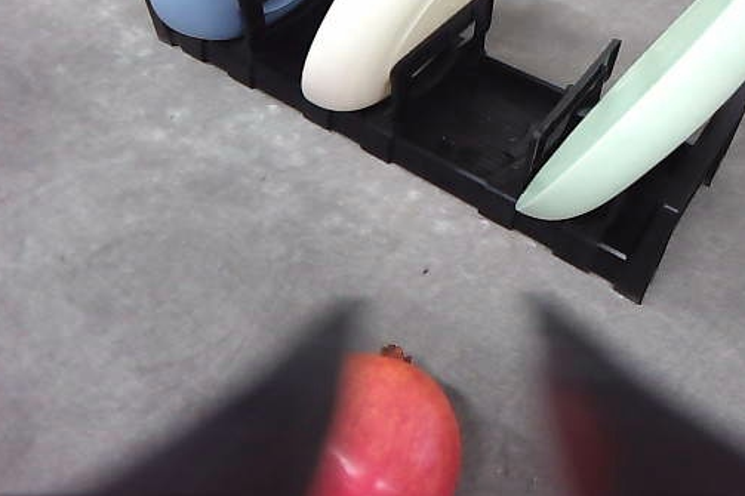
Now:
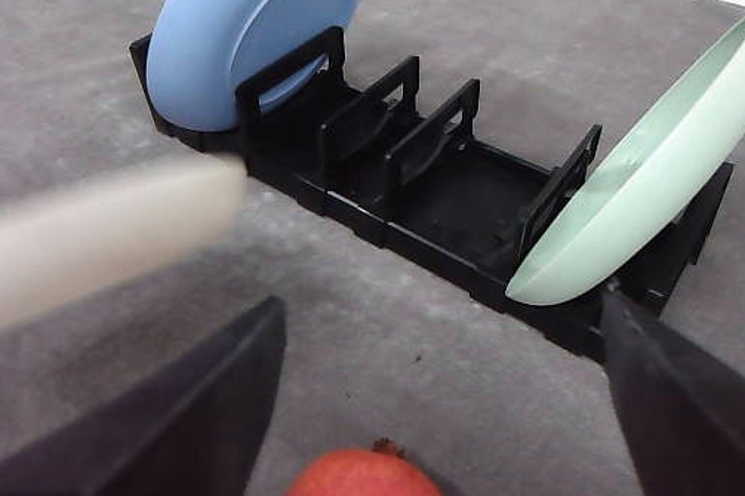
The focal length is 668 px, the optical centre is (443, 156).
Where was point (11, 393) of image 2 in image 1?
[16, 295]
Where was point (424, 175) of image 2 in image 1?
[433, 90]
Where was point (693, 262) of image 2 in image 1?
[707, 183]
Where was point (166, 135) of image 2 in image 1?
[168, 43]
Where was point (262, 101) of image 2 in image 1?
[267, 9]
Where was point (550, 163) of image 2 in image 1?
[563, 81]
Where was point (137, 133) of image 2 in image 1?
[137, 41]
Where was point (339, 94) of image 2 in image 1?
hidden
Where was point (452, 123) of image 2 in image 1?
[463, 38]
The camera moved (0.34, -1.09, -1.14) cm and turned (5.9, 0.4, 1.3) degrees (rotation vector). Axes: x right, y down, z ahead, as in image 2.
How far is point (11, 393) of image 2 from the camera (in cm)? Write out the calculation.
Same point in image 1: (16, 295)
Lens distortion: small
Corrected for the turn = (16, 295) rotated by (-5.9, -0.4, -1.3) degrees = (1, 380)
Parallax in y = 380 − 393 = -13 px
Pixels from centre = 380 − 156 = 224 px
Depth = (focal length × move down − pixels from centre × move ahead) ÷ parallax = (668 × (-1.09) − 224 × (-1.14)) ÷ (-13) = (-728.12 − (-255.36)) ÷ (-13) = -472.76 ÷ (-13) = 36.4 cm
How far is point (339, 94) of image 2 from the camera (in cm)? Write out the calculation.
Same point in image 1: hidden, so can't triangulate
Estimated depth ≈ 55.0 cm
